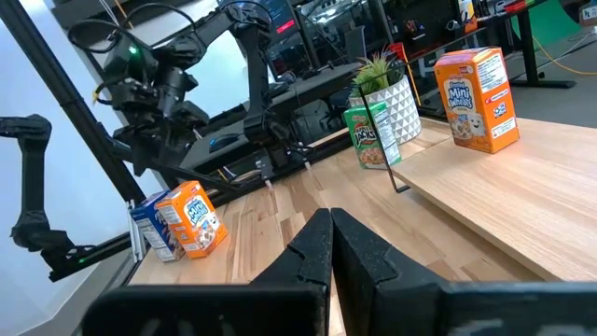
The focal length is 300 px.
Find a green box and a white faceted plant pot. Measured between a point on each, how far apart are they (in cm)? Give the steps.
Green box: at (367, 146), depth ≈ 58.7 cm
White faceted plant pot: at (396, 94), depth ≈ 62.0 cm
Offset in the image plane ≈ 12.7 cm
Depth offset = 62.0 − 58.7 = 3.3 cm
Distance = √(offset in the image plane² + depth offset²) = √(12.7² + 3.3²) = 13.1 cm
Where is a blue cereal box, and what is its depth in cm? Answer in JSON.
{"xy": [145, 215], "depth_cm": 54.7}
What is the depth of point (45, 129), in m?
0.745
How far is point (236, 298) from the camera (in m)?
0.035
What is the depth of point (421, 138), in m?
0.636
